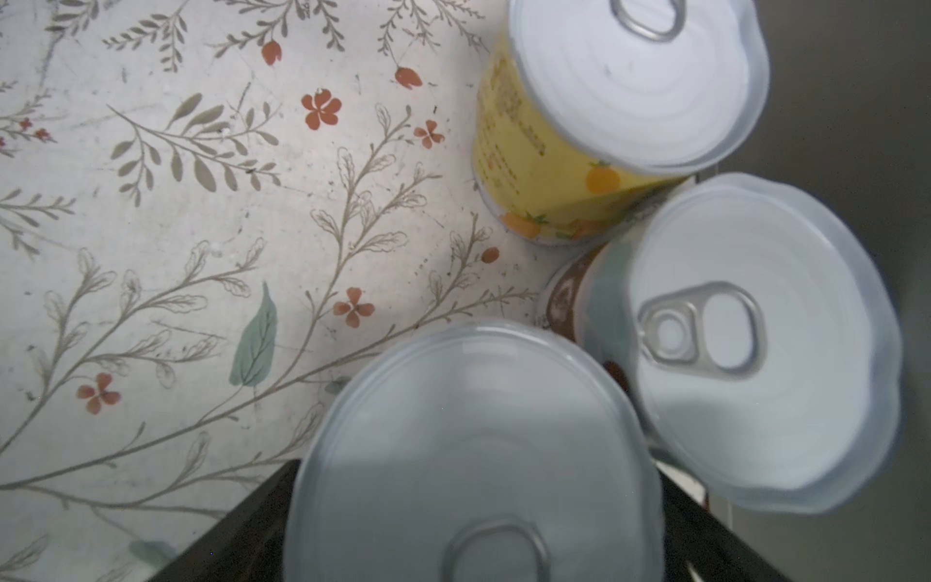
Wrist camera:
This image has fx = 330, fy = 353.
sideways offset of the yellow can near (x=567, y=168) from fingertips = Right by 1.1 in
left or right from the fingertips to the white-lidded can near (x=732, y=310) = Right
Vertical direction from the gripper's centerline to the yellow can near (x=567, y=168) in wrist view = Up
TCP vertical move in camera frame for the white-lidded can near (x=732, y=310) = Up
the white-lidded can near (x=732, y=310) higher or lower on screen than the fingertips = Higher
